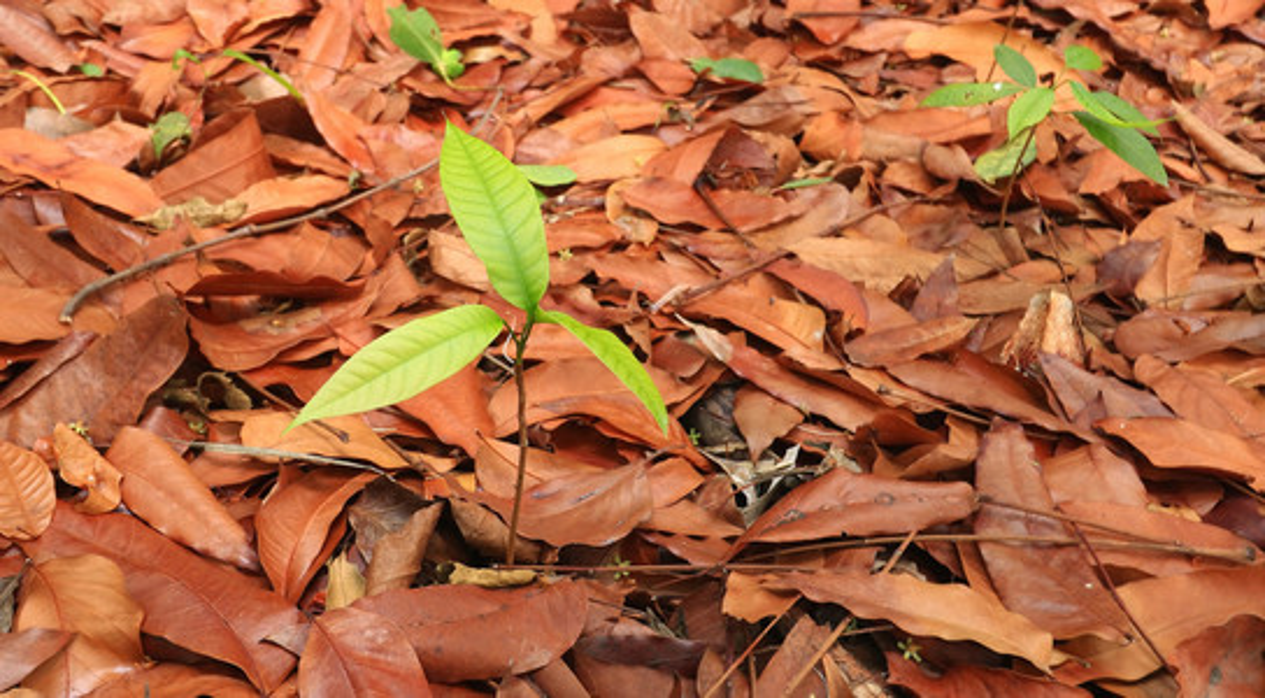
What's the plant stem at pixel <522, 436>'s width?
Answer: Approximately 3 mm
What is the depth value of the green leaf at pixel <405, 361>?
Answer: Approximately 479 mm
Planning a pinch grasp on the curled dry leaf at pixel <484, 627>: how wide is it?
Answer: Approximately 36 mm
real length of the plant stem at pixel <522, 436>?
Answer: Approximately 92 mm
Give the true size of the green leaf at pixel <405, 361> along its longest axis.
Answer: Approximately 81 mm
